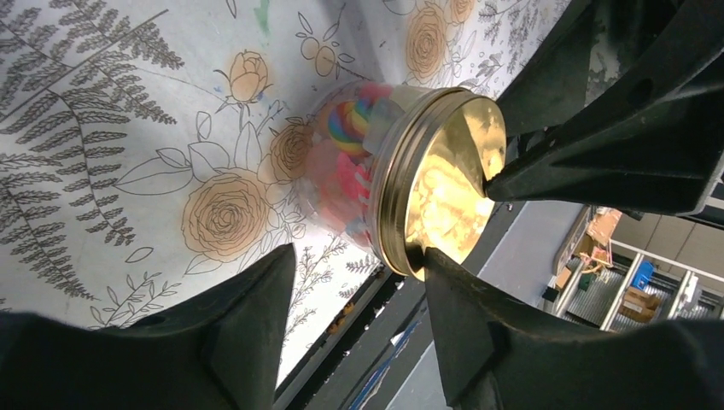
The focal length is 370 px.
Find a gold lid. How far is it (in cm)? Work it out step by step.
Pixel: (435, 207)
Edges: (409, 273), (465, 89)
Size in pixels = √((465 - 409)² + (273 - 89)²) = 192 px
True size ≈ 7.5 cm
Depth = focal length · true size / size in pixels = 370 · 7.5 / 192 = 14.5 cm
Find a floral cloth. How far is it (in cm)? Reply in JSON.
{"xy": [161, 91], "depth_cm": 12.0}
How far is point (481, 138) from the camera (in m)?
0.155
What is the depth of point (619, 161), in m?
0.141
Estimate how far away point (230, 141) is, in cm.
14.4
